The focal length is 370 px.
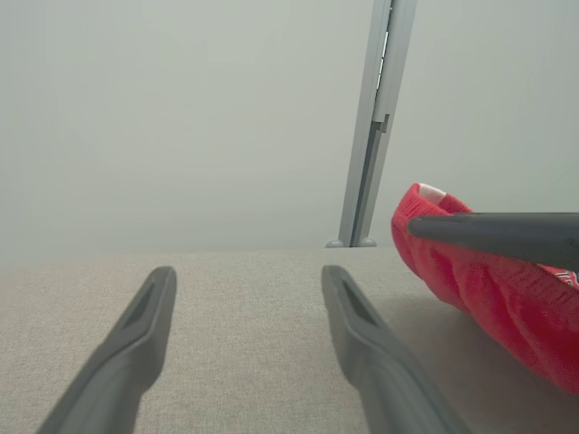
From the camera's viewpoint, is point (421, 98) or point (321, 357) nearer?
point (321, 357)

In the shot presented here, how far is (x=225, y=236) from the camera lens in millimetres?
723

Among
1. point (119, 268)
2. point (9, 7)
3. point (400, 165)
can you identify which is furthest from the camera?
point (400, 165)

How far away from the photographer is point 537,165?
2.517ft

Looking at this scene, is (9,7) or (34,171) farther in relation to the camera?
(34,171)

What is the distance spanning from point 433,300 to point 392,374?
1.043 feet

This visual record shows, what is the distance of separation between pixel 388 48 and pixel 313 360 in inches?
22.07

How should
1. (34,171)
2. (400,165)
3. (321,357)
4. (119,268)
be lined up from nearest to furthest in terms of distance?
1. (321,357)
2. (119,268)
3. (34,171)
4. (400,165)

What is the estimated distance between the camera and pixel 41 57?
1.714ft

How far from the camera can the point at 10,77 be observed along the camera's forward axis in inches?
20.56

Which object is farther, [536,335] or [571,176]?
[571,176]

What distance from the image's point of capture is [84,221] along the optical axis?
0.661 m

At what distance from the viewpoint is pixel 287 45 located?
60.0 centimetres

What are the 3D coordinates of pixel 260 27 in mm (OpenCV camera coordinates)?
(-45, -295, 580)

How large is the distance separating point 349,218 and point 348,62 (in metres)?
0.288

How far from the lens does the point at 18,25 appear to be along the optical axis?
49.7 centimetres

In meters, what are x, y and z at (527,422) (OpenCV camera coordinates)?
(0.152, 0.131, 0.242)

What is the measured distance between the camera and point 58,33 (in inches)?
20.33

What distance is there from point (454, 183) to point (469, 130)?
10.2cm

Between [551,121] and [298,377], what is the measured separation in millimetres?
737

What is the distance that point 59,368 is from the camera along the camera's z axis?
253mm

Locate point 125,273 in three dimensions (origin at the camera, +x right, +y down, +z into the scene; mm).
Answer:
(-177, 61, 386)

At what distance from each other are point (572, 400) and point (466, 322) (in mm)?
88
